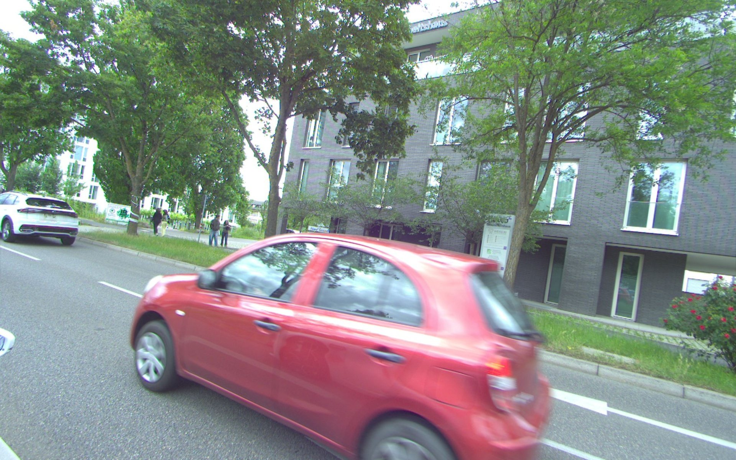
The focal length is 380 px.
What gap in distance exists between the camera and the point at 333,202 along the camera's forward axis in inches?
750

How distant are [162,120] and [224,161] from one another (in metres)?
16.8

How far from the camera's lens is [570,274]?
51.1 ft

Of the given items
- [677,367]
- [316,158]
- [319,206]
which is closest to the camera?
[677,367]

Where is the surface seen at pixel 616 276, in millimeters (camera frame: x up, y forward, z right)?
(-1447, 15848, 10339)

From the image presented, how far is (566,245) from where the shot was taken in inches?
681

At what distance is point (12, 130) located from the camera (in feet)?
78.4

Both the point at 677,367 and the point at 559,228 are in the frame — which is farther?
the point at 559,228

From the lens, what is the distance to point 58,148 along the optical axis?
2595 centimetres

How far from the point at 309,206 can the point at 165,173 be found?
54.8 ft

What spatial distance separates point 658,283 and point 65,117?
25.3 metres

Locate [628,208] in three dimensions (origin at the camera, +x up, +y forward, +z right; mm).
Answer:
(1209, 14828, 10127)

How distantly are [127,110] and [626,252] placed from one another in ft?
71.2

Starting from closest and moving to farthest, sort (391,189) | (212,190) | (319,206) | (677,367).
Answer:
(677,367) → (391,189) → (319,206) → (212,190)

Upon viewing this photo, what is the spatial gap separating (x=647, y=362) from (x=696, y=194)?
10.7 meters

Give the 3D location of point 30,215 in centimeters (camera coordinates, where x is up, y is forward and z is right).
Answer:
(69, 1096, -984)

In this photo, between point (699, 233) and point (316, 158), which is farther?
point (316, 158)

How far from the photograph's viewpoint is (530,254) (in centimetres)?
1775

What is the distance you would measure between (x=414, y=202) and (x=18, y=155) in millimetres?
26780

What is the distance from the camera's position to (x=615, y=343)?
7.39 meters

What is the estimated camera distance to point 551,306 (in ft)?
6.73

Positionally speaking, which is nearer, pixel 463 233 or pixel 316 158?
pixel 463 233

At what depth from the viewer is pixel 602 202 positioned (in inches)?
597
